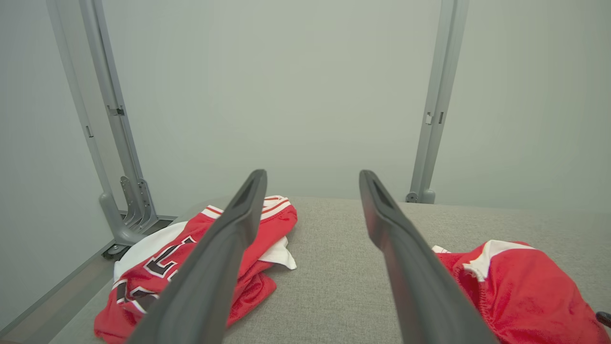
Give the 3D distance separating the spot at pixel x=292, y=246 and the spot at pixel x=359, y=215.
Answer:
Approx. 5.6 inches
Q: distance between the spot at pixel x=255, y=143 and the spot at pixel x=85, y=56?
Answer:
Approx. 22.3 inches
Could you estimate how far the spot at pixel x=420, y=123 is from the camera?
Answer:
Approx. 26.7 inches
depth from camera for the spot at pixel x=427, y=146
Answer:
Approx. 28.0 inches
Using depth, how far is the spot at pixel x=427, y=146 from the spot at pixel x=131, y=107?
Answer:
Approx. 37.9 inches
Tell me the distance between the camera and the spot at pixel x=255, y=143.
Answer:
Approx. 29.8 inches
